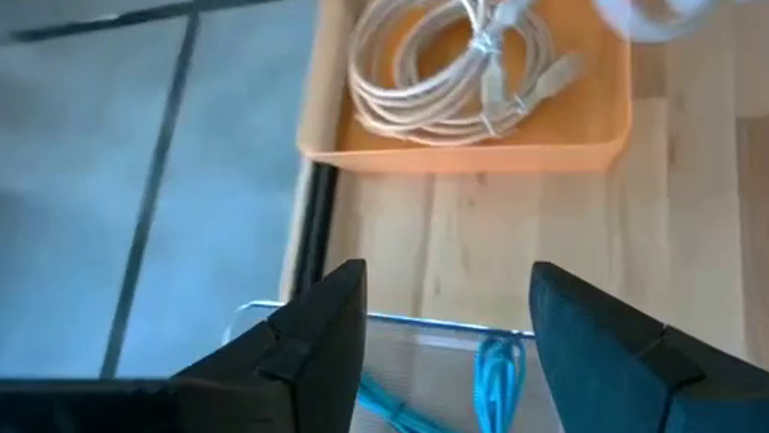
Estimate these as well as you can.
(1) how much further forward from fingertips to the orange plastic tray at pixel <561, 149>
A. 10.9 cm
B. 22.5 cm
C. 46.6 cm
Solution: B
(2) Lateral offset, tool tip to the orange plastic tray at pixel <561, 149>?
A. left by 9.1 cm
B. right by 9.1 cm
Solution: B
